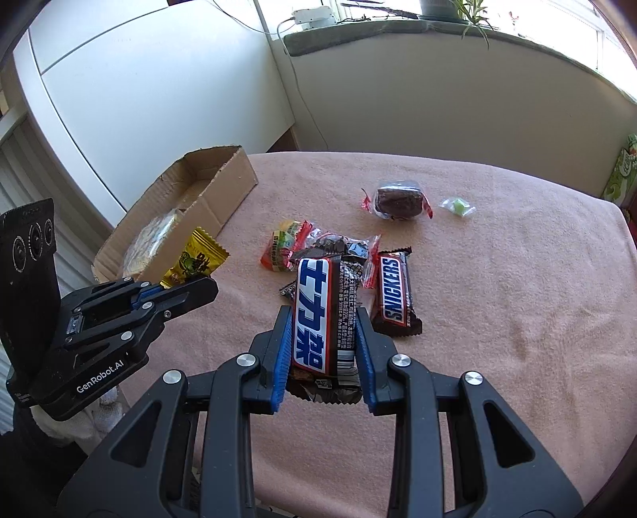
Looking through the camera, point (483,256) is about 19.3 centimeters away.
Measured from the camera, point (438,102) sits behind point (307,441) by 38.4 centimeters.
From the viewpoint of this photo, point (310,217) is 27.6 centimeters away.
